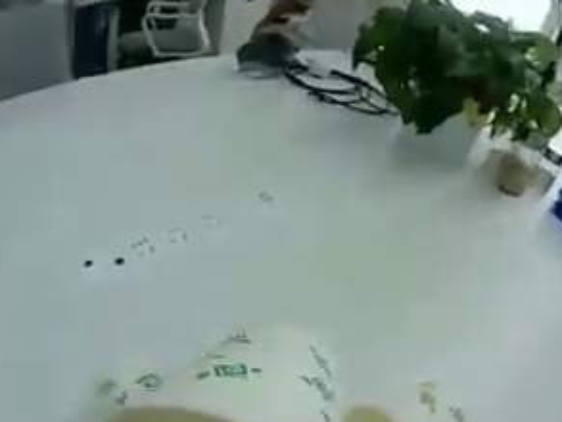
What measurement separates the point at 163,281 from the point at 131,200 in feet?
0.48

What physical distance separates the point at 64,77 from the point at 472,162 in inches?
35.31

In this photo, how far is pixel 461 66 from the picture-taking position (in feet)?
1.71

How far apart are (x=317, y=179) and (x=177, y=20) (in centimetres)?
215.8

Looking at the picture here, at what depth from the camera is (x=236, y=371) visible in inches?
4.03

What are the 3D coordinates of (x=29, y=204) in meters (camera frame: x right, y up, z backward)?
(-0.325, 0.018, -0.452)

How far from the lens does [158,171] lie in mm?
539

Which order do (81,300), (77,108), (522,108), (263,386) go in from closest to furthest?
(263,386) < (81,300) < (522,108) < (77,108)

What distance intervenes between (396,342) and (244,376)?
28.9 centimetres

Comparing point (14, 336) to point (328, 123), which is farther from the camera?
point (328, 123)

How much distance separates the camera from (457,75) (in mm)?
518

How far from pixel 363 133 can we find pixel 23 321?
2.034 ft

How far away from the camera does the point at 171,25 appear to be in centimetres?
229.0

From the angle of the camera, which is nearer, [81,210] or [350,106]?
[81,210]

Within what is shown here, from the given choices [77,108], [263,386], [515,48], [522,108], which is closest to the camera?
[263,386]

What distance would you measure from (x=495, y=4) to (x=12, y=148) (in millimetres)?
5655

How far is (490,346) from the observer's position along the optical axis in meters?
0.36

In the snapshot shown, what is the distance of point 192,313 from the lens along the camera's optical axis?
1.163 feet

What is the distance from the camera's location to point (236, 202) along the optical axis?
1.643 ft

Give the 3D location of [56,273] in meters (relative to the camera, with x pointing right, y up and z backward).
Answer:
(-0.233, -0.056, -0.370)

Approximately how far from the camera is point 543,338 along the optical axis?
0.37 metres

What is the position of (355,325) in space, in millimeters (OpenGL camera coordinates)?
(69, -107, -366)

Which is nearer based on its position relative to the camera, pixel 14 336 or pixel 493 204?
pixel 14 336
